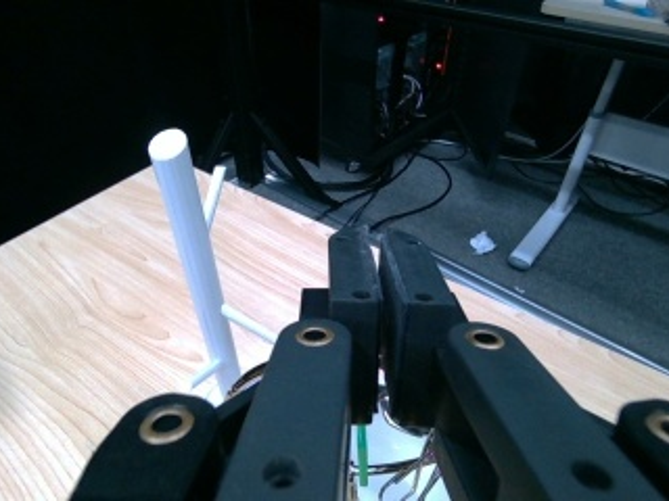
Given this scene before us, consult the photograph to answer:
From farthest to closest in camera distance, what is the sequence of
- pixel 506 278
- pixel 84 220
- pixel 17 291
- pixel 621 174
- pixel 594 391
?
pixel 621 174, pixel 506 278, pixel 84 220, pixel 17 291, pixel 594 391

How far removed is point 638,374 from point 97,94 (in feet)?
3.992

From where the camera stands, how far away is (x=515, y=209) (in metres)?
1.646

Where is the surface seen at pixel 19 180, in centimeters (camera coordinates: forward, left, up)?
(101.9, 70.9, 15.8)

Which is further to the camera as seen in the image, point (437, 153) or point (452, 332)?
point (437, 153)

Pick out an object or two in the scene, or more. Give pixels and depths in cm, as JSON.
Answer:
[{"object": "post", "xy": [195, 259], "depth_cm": 27.5}]

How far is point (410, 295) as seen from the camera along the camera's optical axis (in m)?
0.079

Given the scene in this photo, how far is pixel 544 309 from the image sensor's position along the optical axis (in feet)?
4.271

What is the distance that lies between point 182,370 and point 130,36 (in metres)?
1.038

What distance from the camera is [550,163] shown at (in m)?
1.838

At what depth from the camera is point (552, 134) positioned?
6.205 feet

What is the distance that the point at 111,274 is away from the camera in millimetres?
532

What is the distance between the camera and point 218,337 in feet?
1.047

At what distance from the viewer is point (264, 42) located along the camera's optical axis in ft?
4.774

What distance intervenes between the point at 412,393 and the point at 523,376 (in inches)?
0.94

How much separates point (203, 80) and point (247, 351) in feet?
3.919

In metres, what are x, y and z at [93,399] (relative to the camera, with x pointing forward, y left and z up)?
(0.411, 0.219, -0.136)

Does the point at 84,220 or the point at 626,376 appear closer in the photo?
the point at 626,376
